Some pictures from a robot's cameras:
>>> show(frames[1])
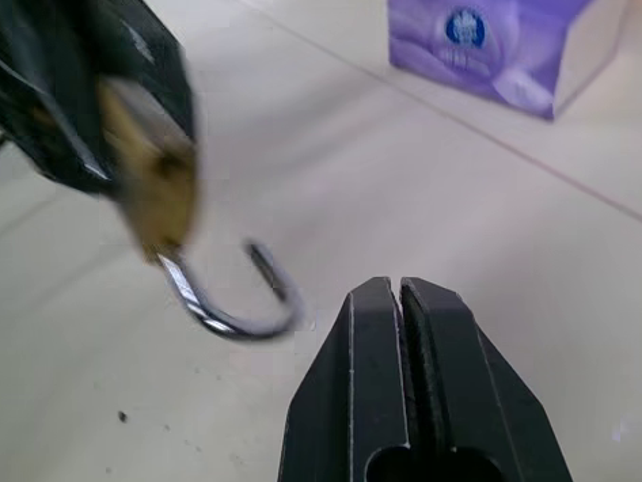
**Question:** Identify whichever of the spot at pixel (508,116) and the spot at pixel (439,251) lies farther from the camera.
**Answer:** The spot at pixel (508,116).

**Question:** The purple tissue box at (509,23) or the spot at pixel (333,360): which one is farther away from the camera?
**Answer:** The purple tissue box at (509,23).

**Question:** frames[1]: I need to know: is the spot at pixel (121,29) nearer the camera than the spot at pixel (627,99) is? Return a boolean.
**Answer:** True

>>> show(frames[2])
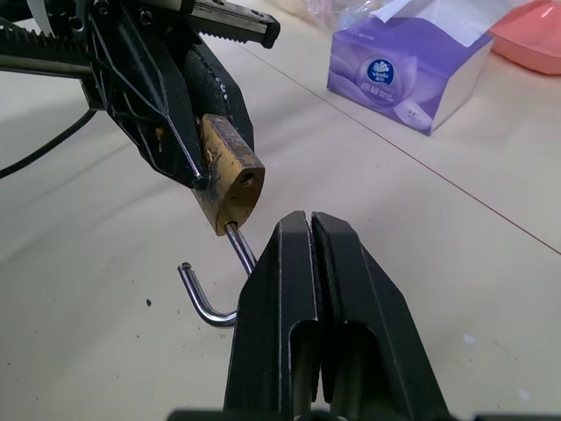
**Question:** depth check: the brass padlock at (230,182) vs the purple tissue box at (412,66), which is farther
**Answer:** The purple tissue box.

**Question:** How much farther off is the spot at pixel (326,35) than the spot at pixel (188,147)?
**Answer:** Approximately 12.7in.

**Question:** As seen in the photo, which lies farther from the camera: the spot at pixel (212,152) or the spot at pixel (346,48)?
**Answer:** The spot at pixel (346,48).

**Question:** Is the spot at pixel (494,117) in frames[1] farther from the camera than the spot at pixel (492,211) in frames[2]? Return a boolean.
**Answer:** True

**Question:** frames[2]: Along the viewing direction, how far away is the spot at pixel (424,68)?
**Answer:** Approximately 10.9in.

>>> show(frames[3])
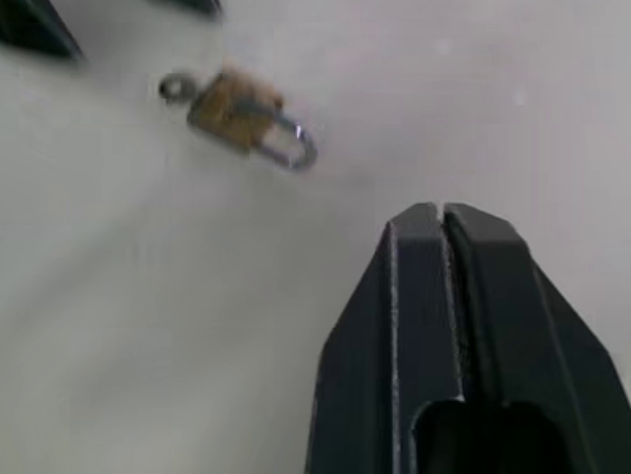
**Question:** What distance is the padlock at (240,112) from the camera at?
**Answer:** Approximately 8.2in.

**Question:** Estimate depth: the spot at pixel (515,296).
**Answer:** Approximately 2.7in.

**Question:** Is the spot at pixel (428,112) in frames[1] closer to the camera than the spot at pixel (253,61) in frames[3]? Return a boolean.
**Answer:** False

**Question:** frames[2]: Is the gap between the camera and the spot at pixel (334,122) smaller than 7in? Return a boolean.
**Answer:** False

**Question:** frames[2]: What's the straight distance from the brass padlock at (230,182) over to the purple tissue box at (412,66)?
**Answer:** Approximately 10.0in.

